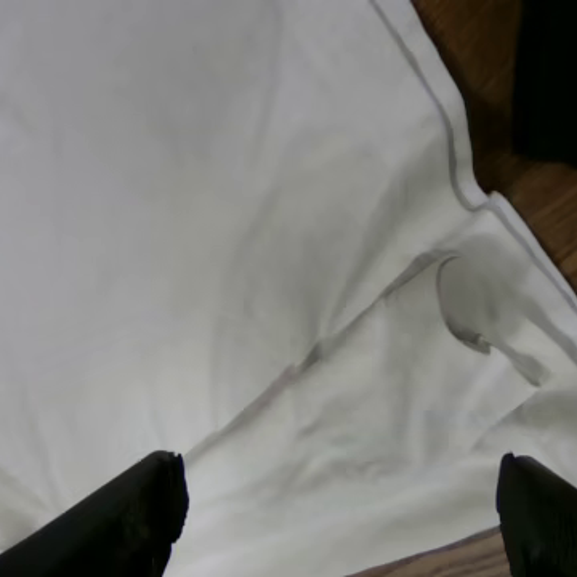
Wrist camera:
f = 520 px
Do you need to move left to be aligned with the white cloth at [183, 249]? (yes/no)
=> Yes.
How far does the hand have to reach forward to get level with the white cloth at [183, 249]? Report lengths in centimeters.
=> Approx. 14.4 centimeters.
